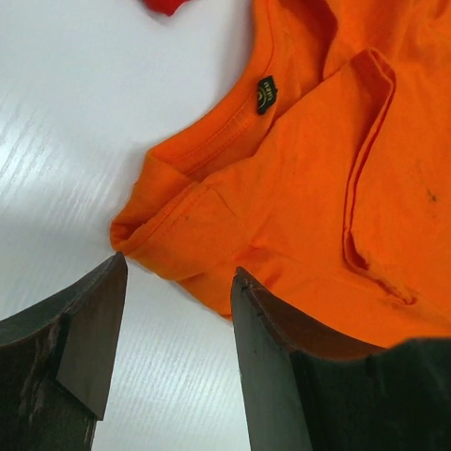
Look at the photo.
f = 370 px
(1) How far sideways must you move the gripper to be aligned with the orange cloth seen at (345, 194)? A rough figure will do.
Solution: Roughly 12 cm right for the orange cloth seen at (345, 194).
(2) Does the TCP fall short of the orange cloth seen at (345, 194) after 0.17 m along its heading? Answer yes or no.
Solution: no
